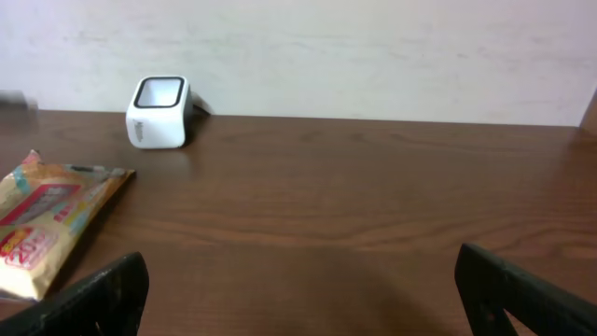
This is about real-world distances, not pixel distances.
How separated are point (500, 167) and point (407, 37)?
26.4 centimetres

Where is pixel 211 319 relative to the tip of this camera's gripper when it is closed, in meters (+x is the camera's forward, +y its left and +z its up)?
(0.150, 0.068, -0.089)

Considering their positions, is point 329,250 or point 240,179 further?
point 240,179

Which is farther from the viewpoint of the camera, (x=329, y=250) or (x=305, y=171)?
(x=305, y=171)

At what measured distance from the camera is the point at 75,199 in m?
0.335

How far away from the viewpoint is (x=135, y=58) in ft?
1.839

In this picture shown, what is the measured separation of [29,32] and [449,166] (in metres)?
0.759

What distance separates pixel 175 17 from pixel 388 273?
0.523 m

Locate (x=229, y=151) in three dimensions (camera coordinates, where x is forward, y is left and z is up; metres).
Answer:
(0.484, 0.105, 0.024)

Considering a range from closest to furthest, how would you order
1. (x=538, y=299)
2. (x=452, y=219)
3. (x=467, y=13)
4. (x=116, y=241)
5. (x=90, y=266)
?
(x=538, y=299), (x=90, y=266), (x=116, y=241), (x=452, y=219), (x=467, y=13)

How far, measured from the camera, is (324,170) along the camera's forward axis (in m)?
0.441

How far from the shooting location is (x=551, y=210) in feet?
1.214

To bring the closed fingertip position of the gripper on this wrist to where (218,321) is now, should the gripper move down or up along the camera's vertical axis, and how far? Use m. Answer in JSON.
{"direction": "down", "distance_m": 0.090}

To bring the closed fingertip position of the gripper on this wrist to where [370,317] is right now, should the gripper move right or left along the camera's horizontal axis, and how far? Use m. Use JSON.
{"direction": "right", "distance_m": 0.062}

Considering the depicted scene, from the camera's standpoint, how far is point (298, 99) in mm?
591

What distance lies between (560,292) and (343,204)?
12.21 inches

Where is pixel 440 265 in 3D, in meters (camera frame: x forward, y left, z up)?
(0.295, -0.142, -0.097)

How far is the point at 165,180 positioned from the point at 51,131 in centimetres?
30.2

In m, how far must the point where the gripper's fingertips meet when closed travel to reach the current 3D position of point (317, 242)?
0.230

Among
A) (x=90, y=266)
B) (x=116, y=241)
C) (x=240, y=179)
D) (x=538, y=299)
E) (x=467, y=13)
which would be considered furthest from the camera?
(x=467, y=13)

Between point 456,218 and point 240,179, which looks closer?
point 456,218

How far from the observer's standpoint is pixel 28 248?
26.8 cm

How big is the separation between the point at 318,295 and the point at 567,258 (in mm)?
259

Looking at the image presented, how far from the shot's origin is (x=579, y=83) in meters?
0.557

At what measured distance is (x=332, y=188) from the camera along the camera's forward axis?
0.404 meters

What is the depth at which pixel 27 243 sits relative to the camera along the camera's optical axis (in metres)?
0.272

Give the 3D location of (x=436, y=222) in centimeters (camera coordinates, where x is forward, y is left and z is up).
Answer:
(34.8, -16.2, -6.4)
